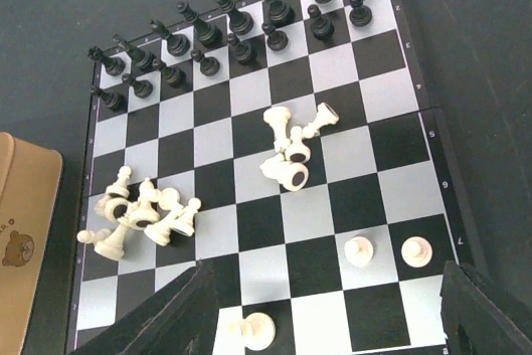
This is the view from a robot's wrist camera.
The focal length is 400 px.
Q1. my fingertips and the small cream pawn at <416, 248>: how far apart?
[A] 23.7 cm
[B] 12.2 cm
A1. B

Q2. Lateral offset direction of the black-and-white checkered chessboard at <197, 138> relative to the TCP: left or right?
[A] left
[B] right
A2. A

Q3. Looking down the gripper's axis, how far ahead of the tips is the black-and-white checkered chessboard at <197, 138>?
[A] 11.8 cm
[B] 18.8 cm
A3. B

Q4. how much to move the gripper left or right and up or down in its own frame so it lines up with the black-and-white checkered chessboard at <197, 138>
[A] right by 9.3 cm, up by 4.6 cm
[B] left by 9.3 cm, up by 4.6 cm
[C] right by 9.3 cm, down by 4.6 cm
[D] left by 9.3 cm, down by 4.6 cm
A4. D

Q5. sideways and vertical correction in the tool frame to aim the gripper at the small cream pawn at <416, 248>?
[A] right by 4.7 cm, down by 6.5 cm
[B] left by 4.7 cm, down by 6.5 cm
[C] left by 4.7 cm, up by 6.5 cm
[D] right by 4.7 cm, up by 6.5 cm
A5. A

